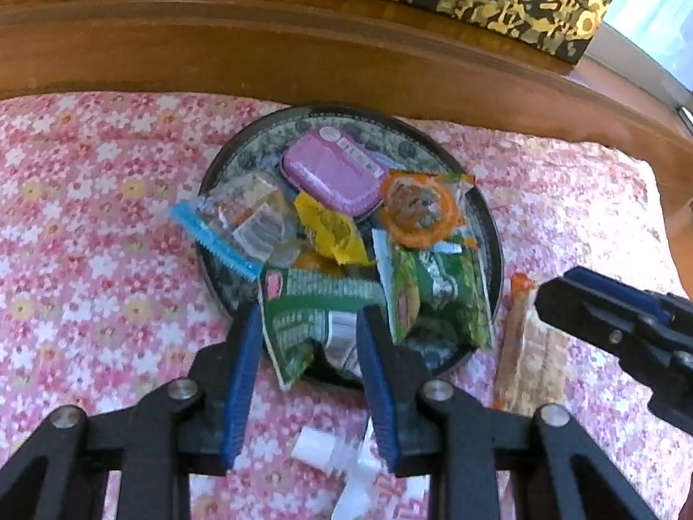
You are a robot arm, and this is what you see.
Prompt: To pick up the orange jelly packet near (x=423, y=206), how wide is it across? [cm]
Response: Somewhere near 4.2cm.

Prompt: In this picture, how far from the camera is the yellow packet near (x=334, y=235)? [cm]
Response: 17.6cm or so.

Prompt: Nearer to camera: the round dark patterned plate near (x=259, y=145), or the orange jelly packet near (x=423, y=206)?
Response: The orange jelly packet is in front.

